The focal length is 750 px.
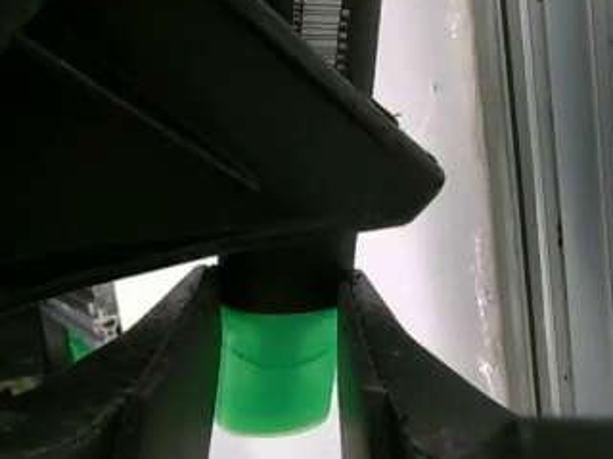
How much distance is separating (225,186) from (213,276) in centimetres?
2.6

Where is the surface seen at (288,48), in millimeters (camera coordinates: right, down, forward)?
(-3, -26, 108)

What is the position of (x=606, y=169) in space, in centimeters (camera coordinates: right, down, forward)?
(11.0, -2.2, 27.3)

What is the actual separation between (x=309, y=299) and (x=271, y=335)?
11mm

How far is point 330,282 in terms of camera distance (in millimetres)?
144

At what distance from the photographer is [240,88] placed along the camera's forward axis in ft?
0.36

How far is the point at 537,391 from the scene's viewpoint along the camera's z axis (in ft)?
1.08

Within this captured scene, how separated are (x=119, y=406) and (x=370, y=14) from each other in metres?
0.08

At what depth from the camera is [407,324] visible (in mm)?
377

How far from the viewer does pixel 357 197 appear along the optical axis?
0.13 meters

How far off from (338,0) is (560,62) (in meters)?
0.18

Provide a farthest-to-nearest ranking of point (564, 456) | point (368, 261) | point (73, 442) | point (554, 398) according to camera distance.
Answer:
point (368, 261) → point (554, 398) → point (73, 442) → point (564, 456)

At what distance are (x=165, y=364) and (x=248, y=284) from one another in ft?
0.15

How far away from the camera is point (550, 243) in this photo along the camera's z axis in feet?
1.00

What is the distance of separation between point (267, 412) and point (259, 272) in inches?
1.30

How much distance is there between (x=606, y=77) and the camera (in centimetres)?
26.3

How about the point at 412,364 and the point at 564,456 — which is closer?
the point at 564,456

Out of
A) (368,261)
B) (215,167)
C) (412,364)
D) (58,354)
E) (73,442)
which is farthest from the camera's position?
(58,354)

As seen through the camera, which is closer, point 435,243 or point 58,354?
point 435,243

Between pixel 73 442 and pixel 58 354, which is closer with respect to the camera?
pixel 73 442

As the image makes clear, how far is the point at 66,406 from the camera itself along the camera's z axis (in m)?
0.08

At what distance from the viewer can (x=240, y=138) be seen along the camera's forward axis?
0.12 m

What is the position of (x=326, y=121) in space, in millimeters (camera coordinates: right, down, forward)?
(3, -17, 118)
